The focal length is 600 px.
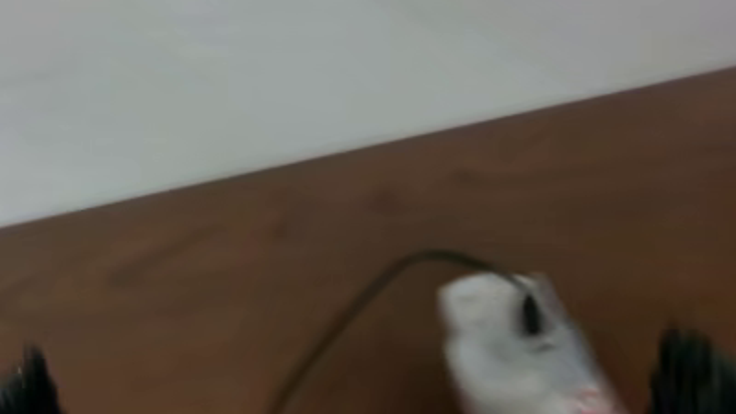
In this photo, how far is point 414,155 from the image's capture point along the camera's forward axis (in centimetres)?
56.3

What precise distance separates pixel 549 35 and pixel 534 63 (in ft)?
0.09

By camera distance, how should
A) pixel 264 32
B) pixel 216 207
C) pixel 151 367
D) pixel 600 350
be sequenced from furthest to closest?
1. pixel 216 207
2. pixel 264 32
3. pixel 151 367
4. pixel 600 350

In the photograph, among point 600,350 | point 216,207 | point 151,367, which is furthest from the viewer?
point 216,207

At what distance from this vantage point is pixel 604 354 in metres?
0.39

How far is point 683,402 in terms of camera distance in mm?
84

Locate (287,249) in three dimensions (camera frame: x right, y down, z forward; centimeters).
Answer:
(-6.6, 3.4, 49.0)

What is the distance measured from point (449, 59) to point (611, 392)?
12.29 inches

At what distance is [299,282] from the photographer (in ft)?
1.52

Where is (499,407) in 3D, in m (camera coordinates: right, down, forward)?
(0.070, 0.107, 0.327)

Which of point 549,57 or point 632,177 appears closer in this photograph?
point 632,177

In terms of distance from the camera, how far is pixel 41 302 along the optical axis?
476 millimetres

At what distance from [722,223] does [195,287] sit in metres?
0.41

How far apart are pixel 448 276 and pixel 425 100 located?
0.638ft

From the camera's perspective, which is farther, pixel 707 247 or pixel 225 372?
pixel 707 247

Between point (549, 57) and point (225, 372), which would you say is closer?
point (225, 372)

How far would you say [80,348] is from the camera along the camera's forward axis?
437 mm

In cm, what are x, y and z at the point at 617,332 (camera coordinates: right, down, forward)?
(16.2, 8.2, 40.0)

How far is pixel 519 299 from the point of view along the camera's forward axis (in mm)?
351

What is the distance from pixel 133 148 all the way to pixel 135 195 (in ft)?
0.18

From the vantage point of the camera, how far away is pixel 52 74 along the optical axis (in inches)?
18.61

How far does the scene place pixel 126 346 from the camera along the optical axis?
1.422 ft

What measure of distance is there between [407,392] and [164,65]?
1.065 ft
